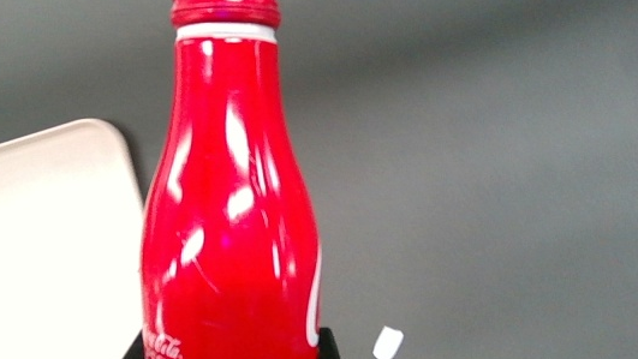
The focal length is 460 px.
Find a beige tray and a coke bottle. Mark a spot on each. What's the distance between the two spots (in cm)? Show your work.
Beige tray: pixel (4, 245), depth ≈ 43.3 cm
Coke bottle: pixel (231, 247), depth ≈ 10.9 cm
Gap in the image plane ≈ 23.6 cm
Depth gap = 43.3 - 10.9 = 32.4 cm
Straight-line distance = √(gap in the image plane² + depth gap²) = √(23.6² + 32.4²) = 40.1 cm
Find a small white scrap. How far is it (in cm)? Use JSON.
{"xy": [391, 337], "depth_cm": 41.4}
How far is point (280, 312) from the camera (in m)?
0.11
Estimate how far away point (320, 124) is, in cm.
41.4
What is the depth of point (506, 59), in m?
0.40
